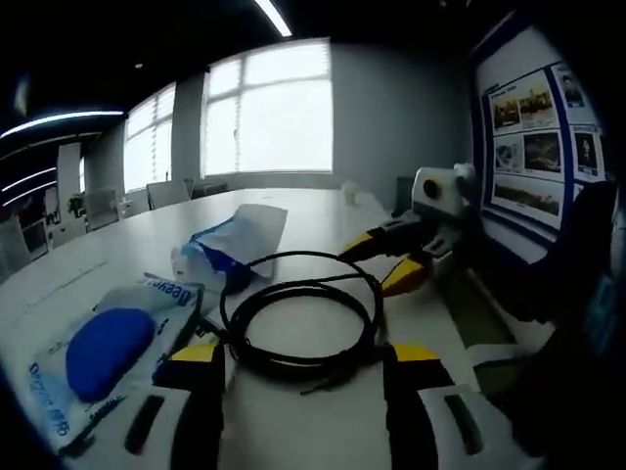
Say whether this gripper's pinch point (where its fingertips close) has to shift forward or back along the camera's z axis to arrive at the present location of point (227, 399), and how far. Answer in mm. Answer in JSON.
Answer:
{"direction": "back", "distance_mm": 25}

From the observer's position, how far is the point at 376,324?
0.159 metres

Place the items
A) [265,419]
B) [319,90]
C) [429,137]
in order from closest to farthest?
[265,419], [429,137], [319,90]

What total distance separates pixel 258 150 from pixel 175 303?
2466 millimetres

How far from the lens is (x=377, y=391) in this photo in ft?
0.357

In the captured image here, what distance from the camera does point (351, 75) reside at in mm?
1633

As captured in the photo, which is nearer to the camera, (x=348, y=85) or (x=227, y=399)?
(x=227, y=399)

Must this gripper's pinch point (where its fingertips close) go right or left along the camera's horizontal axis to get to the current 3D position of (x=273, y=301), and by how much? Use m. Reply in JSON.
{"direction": "left", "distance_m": 0.035}

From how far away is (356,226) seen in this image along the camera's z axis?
0.504 metres

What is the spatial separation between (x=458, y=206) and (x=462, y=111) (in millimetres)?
2414

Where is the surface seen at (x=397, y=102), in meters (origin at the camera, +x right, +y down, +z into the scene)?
(0.923, -1.529, 1.614)

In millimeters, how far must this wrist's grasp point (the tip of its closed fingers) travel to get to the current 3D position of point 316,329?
51

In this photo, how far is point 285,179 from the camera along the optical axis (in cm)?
222.3

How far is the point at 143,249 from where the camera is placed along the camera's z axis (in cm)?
34.8

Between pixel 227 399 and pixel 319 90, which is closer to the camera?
pixel 227 399

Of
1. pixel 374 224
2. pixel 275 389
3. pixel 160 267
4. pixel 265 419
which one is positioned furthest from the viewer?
pixel 374 224

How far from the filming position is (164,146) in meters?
2.578

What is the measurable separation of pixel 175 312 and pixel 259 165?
2.446 metres

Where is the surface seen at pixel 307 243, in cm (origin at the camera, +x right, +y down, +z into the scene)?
(-0.3, -1.1, 38.1)

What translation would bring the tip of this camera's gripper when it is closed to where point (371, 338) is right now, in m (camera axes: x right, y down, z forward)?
(0.051, 0.019, 0.022)

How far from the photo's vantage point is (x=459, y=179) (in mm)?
183

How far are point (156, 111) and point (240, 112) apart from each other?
6.918 feet

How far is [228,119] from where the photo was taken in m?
2.199

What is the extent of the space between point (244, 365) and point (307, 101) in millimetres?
2482

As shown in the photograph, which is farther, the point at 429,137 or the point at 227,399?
the point at 429,137

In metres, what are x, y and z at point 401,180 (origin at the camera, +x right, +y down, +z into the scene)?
(0.809, -0.599, 1.617)

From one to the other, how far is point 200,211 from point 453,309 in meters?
0.849
